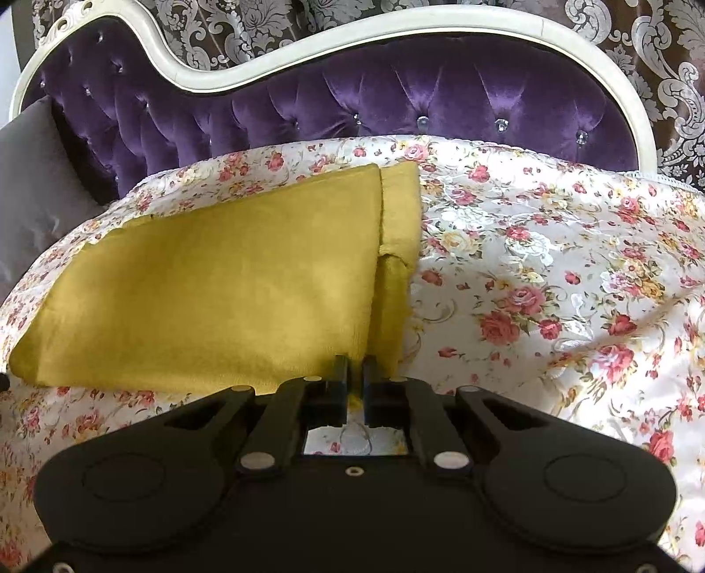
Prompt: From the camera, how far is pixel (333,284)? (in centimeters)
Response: 18.7cm

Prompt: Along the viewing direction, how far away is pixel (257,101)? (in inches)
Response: 16.4in

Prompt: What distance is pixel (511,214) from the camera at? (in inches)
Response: 9.9in

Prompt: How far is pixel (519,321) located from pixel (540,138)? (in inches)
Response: 10.0in

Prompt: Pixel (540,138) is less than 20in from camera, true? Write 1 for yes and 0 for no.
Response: 1

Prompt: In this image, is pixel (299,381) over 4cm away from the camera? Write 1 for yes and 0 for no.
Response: 1

